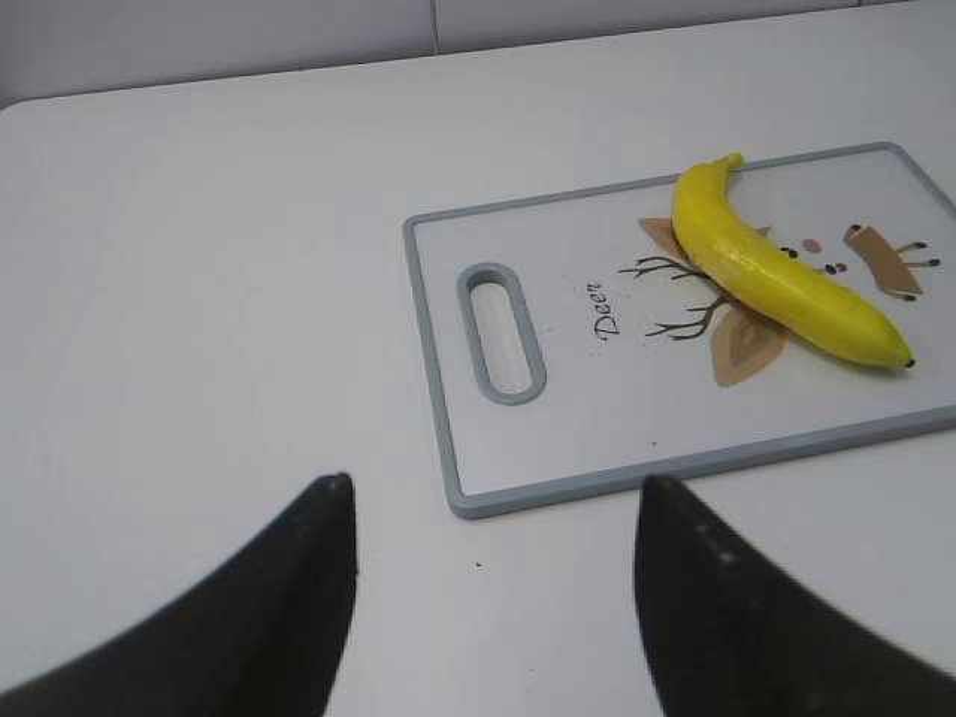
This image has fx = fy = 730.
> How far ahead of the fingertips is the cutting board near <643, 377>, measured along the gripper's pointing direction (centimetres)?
28.5 cm.
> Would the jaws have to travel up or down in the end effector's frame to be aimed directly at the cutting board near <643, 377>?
Down.
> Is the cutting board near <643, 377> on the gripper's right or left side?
Right.
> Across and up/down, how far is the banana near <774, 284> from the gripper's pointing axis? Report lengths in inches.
Right 6.3 in, down 1.8 in.
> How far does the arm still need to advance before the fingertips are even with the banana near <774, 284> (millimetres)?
297 mm.
